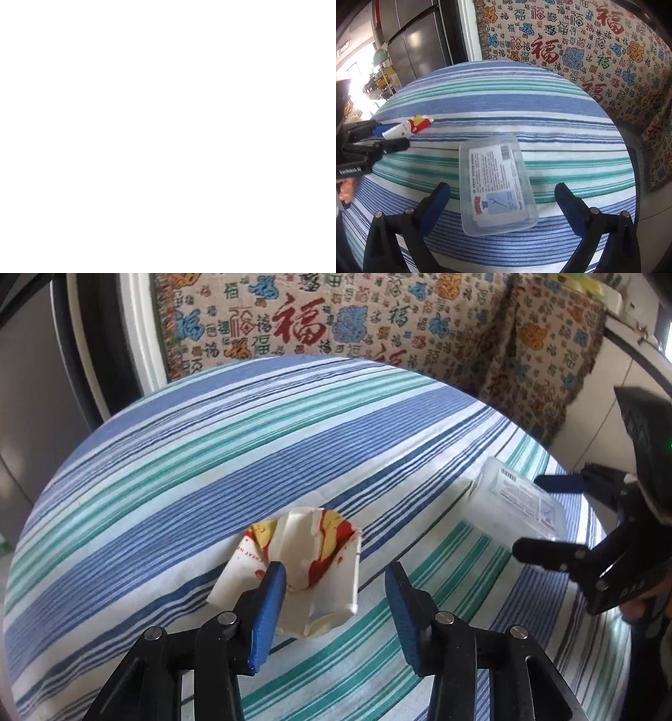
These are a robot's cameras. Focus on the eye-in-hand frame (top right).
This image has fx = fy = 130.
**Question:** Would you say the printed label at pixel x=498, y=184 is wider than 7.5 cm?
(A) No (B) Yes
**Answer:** (A)

